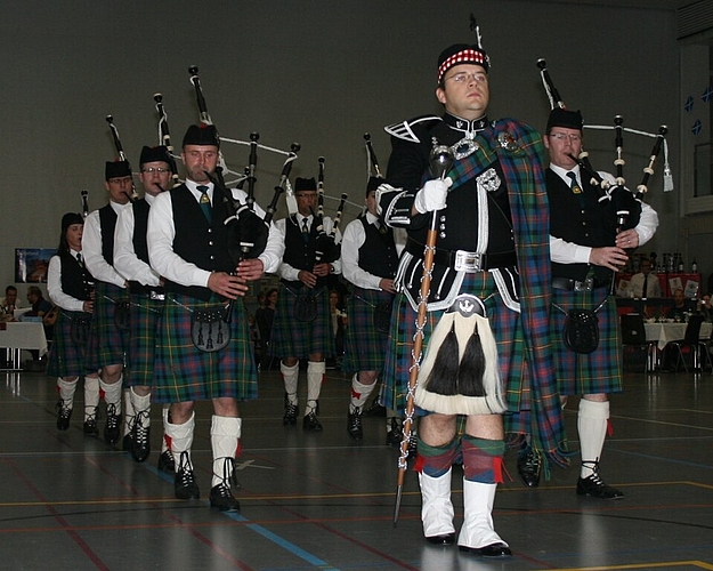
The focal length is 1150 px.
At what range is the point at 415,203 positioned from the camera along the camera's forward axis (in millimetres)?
3479

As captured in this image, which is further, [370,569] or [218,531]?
[218,531]

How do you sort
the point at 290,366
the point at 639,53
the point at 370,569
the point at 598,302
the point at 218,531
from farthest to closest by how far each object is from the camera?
1. the point at 639,53
2. the point at 290,366
3. the point at 598,302
4. the point at 218,531
5. the point at 370,569

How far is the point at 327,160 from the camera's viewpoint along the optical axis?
16.8 meters

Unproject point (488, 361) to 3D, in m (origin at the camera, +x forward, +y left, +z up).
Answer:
(3.48, -0.40, -0.23)

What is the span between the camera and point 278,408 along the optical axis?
29.5ft

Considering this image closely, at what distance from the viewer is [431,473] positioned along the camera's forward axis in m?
3.63

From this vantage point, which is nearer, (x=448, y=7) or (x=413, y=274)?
(x=413, y=274)

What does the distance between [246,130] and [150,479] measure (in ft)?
39.0

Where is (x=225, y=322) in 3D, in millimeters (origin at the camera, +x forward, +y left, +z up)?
(4383, 501, -142)

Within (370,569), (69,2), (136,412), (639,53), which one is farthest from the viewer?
(639,53)

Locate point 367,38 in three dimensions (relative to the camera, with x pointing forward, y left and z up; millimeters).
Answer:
(17297, -172, 3723)

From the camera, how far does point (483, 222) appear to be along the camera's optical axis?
3596mm

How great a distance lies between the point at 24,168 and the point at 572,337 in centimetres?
1258

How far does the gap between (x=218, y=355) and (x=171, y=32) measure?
12704mm

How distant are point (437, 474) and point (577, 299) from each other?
1.39 meters

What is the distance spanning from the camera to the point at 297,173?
16.5 metres

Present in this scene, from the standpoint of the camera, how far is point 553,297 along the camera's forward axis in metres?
4.77

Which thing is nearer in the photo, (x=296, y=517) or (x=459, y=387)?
(x=459, y=387)

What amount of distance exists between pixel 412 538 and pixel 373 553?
0.87ft

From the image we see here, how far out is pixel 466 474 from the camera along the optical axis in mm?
3488

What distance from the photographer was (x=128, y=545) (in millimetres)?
3596

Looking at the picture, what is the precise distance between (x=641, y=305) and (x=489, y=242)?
12302mm
